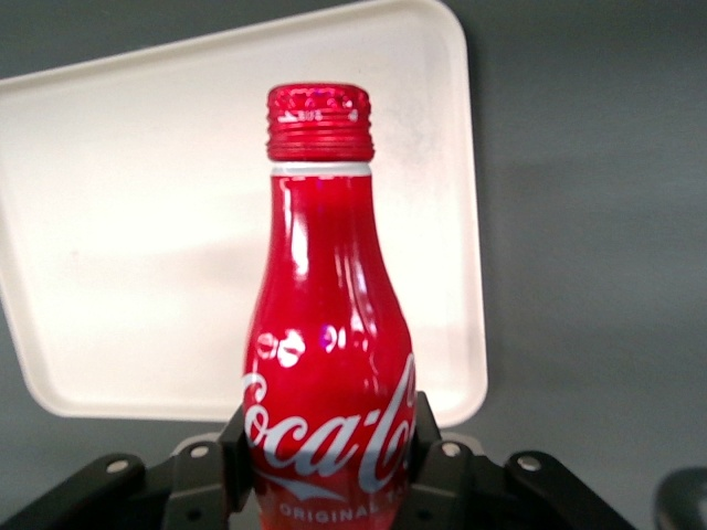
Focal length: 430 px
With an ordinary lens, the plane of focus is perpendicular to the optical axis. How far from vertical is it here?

About 74 degrees

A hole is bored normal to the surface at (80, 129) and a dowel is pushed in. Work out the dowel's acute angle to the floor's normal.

About 0 degrees

